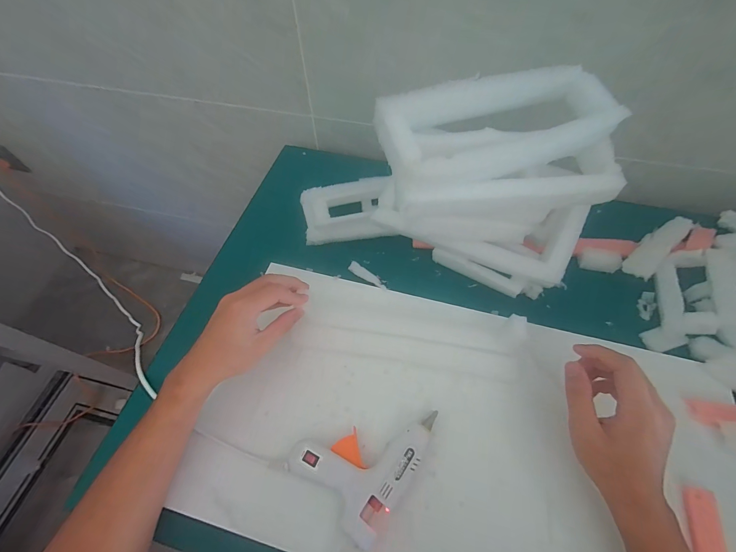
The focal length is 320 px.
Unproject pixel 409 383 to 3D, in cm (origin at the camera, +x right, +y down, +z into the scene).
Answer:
(4.9, 12.9, 37.9)

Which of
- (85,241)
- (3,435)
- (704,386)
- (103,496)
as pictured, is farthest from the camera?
(85,241)

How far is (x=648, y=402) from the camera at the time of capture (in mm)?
256

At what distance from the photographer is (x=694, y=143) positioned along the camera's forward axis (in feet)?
1.595

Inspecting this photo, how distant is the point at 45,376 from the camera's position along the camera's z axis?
98.7 centimetres

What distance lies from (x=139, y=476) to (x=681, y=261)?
68.8 centimetres

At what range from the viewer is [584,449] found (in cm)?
27.8

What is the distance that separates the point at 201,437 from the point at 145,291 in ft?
4.351

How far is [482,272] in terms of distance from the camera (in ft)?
1.407

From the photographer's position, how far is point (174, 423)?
11.72 inches

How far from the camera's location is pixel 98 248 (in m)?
1.215

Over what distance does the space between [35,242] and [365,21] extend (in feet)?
5.122

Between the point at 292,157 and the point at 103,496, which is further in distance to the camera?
the point at 292,157

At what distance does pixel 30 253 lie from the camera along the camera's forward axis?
49.18 inches

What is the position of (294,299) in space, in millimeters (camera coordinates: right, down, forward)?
(-82, 26, 351)

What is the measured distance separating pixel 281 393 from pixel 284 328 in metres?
0.082

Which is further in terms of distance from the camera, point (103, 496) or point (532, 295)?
point (532, 295)

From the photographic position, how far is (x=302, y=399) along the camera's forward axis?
1.212 feet

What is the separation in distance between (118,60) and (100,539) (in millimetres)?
783

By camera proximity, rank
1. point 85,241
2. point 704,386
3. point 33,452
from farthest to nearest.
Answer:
point 85,241 → point 33,452 → point 704,386

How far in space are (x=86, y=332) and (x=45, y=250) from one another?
0.372 meters

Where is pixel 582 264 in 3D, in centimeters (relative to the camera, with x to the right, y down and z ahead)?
(31.6, -1.8, 46.6)

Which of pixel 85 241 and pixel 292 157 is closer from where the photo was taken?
pixel 292 157
